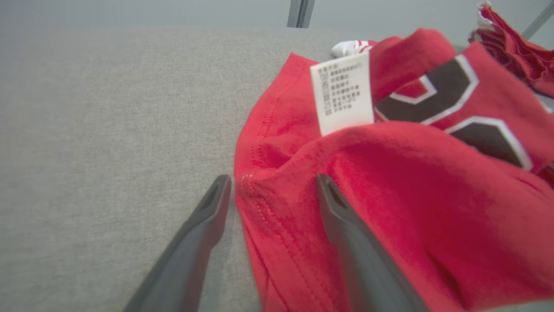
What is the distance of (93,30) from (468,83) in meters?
0.341

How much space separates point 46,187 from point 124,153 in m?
0.040

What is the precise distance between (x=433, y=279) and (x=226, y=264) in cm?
9.5

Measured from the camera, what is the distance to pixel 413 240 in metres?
0.101

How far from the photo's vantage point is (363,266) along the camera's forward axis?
61 millimetres

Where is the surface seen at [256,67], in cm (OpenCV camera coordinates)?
(-2.0, -8.1, 20.4)

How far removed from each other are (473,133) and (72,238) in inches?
7.31

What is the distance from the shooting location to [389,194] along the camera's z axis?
10.3cm

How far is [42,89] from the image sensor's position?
6.09 inches

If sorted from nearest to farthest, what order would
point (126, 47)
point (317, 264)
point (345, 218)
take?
point (345, 218) < point (317, 264) < point (126, 47)

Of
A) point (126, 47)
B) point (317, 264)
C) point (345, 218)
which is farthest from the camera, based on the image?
point (126, 47)

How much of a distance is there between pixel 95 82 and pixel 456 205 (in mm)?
246

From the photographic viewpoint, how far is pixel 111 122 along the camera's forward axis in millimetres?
141

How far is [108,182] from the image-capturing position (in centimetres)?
11.4

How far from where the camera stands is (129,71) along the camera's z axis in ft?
0.593

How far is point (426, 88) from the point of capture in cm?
9.6

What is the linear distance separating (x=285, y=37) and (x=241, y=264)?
260 mm

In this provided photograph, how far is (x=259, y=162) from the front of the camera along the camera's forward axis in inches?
4.97

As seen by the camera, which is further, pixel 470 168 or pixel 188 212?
pixel 188 212

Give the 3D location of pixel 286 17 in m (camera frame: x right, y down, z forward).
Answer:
(0.028, -0.371, 0.581)

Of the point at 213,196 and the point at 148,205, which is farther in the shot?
the point at 148,205

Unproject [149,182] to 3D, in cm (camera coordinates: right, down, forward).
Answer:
(-7.0, 1.7, 11.7)

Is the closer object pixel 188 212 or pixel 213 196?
pixel 213 196
